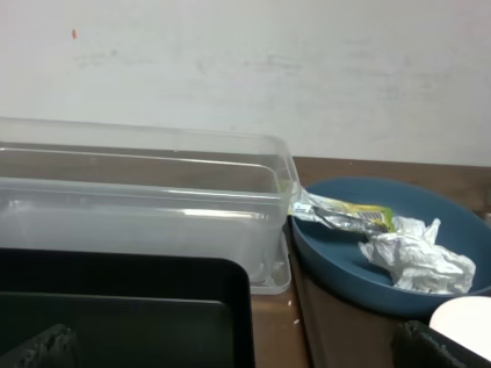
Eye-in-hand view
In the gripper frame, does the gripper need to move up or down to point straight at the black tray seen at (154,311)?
down
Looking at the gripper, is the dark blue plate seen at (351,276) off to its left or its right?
right
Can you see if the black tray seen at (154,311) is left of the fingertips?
Yes
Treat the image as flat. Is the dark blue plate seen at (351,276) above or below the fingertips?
Above
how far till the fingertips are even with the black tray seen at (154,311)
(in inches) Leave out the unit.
6.8
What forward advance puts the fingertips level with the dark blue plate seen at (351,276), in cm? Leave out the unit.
18.2
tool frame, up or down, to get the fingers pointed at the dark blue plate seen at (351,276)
down
